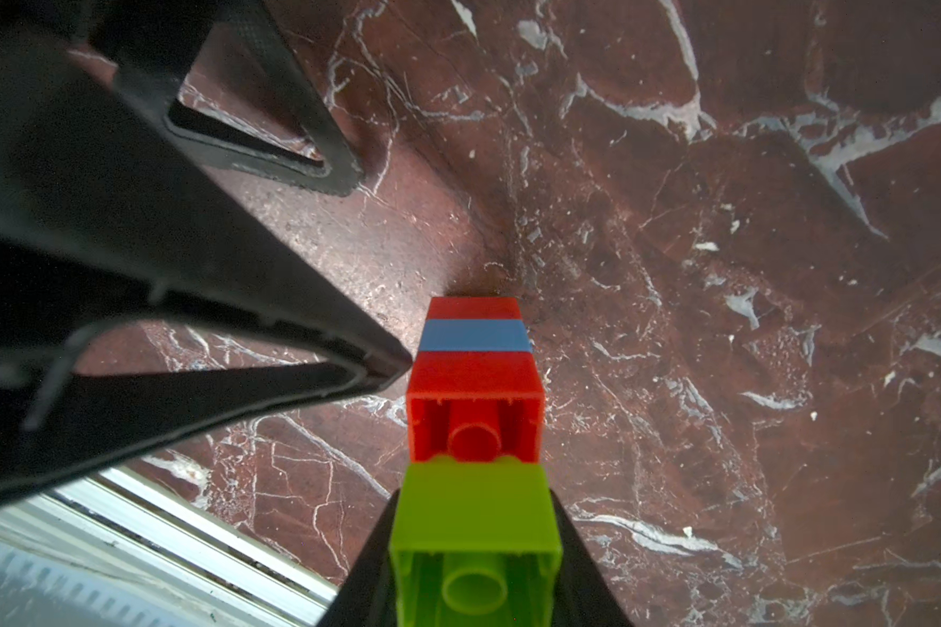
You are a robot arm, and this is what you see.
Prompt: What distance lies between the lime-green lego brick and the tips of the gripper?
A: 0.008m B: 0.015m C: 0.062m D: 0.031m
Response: D

